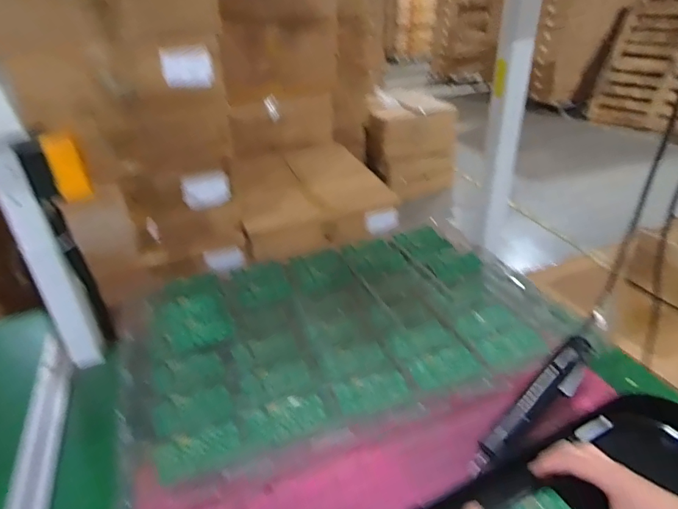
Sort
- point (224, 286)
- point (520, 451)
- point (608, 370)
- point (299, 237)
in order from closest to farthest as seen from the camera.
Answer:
point (520, 451)
point (608, 370)
point (224, 286)
point (299, 237)

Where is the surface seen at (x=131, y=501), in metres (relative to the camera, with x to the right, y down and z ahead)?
(-0.227, 0.270, 0.498)

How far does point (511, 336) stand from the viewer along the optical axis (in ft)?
2.236

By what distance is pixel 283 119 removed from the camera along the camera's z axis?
185.9cm

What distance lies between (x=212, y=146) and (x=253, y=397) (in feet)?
2.638

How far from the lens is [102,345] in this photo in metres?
0.741

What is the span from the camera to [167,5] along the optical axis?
956 mm

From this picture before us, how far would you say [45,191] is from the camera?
591mm

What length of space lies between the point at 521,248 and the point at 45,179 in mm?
2312

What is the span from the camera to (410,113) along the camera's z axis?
2.661 m

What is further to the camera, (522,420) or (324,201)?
(324,201)

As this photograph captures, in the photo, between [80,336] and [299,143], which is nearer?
[80,336]

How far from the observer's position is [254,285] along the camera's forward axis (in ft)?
2.677

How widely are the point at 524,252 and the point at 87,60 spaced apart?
2171mm

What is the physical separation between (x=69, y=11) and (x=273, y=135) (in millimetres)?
1046

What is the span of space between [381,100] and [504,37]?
212.1 cm

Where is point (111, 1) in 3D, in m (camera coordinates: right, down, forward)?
(-0.450, -0.500, 0.902)

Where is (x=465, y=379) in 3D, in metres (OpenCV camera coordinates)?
(0.173, 0.172, 0.624)

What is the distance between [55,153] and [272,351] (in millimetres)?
386

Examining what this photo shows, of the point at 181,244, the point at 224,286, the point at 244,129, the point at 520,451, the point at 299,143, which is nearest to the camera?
the point at 520,451

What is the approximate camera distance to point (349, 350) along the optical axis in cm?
68.5

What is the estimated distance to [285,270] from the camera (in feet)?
2.843
